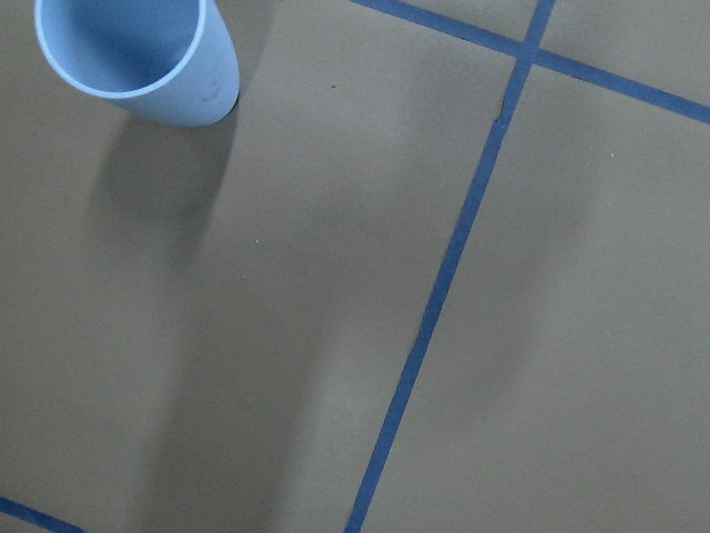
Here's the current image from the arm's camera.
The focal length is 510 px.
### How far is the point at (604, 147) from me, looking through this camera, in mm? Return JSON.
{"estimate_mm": 323}

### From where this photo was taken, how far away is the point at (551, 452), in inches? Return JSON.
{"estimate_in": 12.9}

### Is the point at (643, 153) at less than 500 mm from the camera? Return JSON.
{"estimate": true}

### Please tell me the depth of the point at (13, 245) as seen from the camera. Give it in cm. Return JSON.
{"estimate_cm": 33.9}

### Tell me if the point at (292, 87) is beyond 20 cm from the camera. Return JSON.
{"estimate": true}

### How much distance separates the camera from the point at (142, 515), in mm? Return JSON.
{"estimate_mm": 340}

